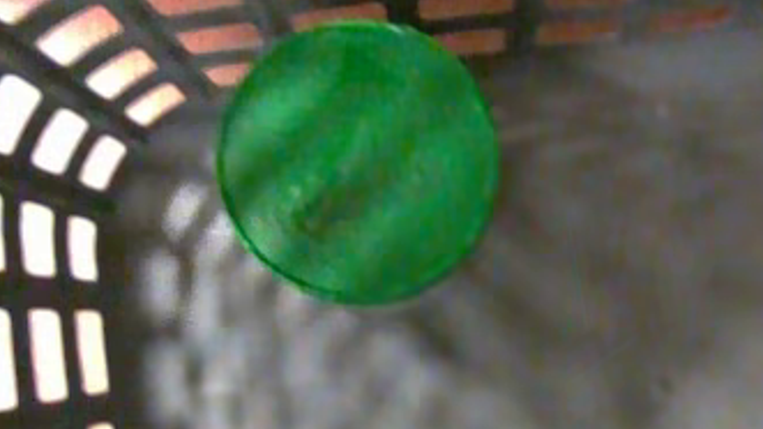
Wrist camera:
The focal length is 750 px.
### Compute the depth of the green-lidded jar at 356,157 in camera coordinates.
16.8 cm

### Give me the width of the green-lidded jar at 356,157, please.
6.3 cm

